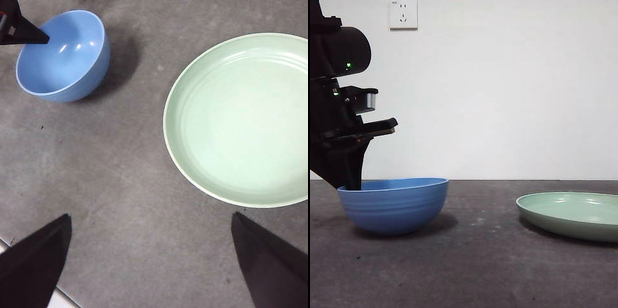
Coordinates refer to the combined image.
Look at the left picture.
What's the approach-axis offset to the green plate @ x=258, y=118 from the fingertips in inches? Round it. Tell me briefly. Something like 8 inches.
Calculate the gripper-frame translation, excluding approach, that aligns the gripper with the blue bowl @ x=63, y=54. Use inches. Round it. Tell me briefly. Just 5 inches to the left and 2 inches up.
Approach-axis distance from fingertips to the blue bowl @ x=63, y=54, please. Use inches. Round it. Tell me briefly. Roughly 14 inches.
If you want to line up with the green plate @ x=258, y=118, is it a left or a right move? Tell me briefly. Confirmed: right.
